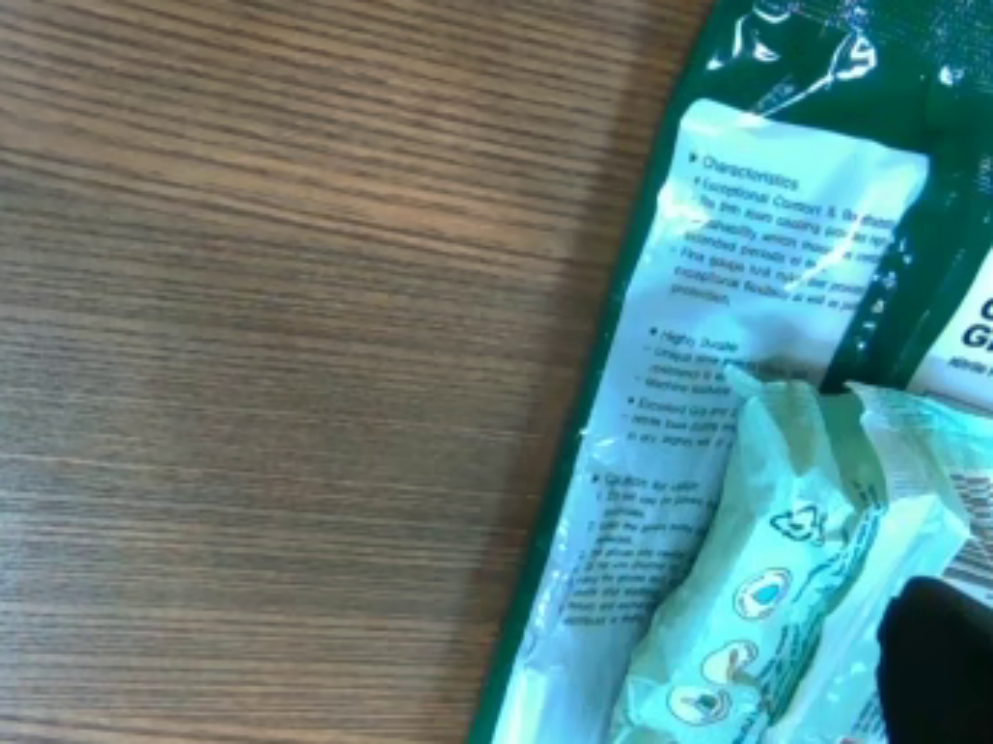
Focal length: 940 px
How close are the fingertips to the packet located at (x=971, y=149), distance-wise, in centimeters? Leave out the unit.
16.1
